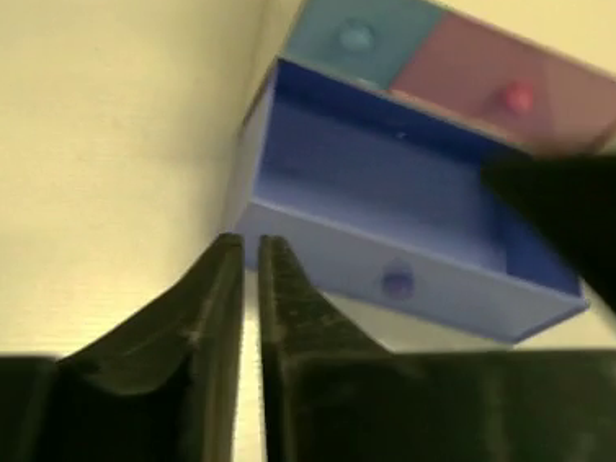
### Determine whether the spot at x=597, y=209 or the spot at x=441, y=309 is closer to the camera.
spot at x=597, y=209

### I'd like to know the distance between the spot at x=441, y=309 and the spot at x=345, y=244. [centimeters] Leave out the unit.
10.0

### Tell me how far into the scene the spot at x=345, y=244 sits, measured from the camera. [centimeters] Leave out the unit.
37.2

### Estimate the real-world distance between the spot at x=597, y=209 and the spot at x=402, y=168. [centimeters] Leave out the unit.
31.8

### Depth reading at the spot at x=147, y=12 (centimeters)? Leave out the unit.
48.4

